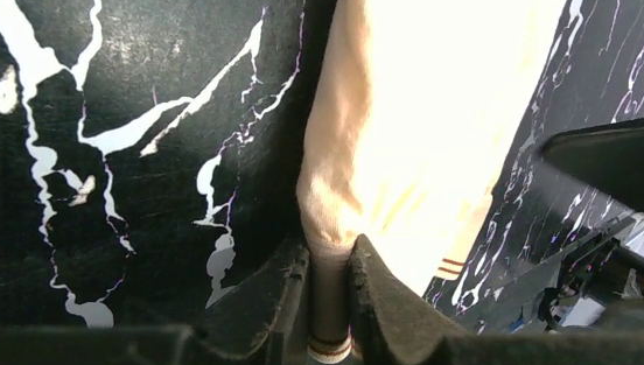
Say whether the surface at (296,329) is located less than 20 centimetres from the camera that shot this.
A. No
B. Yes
B. Yes
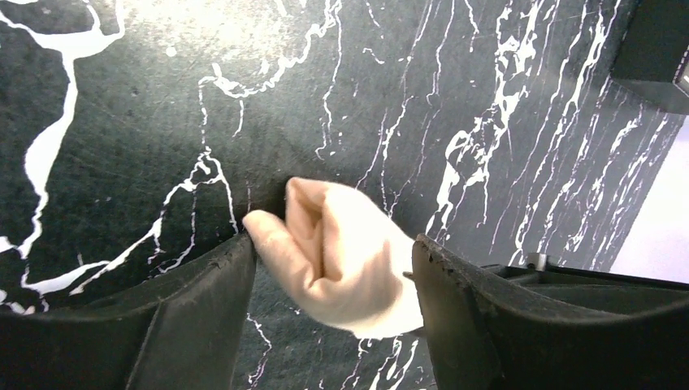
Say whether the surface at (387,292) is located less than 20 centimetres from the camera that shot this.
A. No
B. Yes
B. Yes
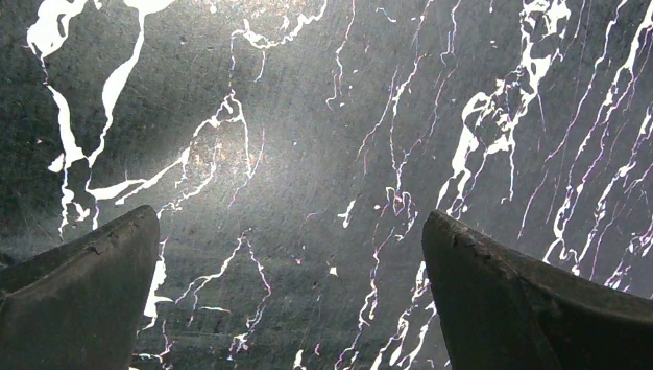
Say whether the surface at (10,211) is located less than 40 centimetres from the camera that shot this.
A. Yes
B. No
A. Yes
